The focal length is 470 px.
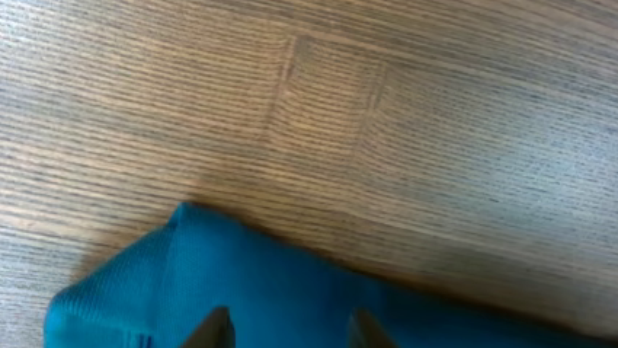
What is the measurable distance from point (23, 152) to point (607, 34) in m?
0.232

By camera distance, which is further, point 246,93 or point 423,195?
point 423,195

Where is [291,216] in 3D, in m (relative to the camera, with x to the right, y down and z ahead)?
(-0.007, 0.017, 0.191)

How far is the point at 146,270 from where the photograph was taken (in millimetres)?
176

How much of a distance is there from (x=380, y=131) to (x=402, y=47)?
0.109ft

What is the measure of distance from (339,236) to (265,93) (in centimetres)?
6.7

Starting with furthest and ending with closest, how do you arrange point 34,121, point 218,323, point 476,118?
point 476,118 → point 34,121 → point 218,323

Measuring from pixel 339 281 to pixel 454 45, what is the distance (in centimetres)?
10.4

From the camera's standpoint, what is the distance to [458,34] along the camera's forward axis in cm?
18.3

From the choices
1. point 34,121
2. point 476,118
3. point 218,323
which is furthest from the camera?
point 476,118

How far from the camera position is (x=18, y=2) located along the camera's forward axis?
0.152m

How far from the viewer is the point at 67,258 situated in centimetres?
17.9

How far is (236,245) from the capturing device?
182mm

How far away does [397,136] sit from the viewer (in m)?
0.190

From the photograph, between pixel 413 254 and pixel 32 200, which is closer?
pixel 32 200

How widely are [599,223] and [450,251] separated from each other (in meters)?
0.073

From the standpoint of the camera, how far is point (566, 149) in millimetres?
205

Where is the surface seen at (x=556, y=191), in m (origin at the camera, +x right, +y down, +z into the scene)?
(0.109, 0.008, 0.210)

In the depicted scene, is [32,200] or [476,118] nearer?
[32,200]

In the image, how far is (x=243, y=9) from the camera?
6.54 inches

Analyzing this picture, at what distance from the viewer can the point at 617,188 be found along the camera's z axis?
21.6 cm

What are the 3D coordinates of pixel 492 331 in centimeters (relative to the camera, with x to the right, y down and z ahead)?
(8.1, 6.9, 21.1)

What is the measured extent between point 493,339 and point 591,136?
0.098 metres
